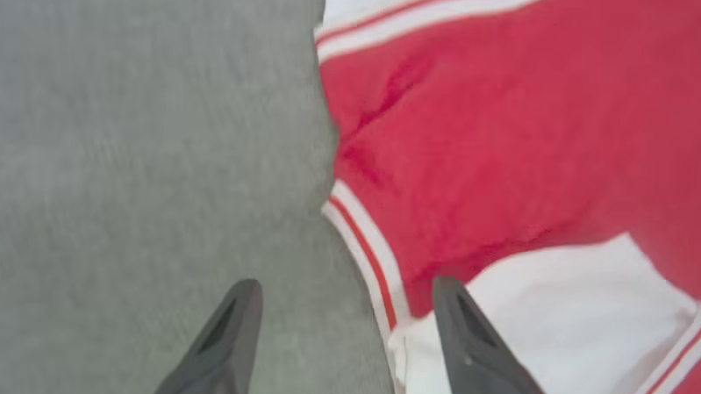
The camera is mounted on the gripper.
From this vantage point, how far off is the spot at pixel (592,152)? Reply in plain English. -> Looks like 21.2 cm.
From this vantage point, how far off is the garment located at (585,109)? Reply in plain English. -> Looks like 21.8 cm.
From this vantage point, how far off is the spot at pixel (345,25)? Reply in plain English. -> Looks like 21.9 cm.
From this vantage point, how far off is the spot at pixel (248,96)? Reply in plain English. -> Looks like 21.3 cm.
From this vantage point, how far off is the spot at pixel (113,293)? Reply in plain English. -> Looks like 19.3 cm.
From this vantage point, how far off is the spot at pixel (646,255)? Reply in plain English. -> Looks like 20.6 cm.
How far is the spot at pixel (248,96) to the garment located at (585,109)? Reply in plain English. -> They're about 16.8 cm apart.
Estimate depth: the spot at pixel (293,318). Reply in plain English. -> Roughly 19.2 cm.
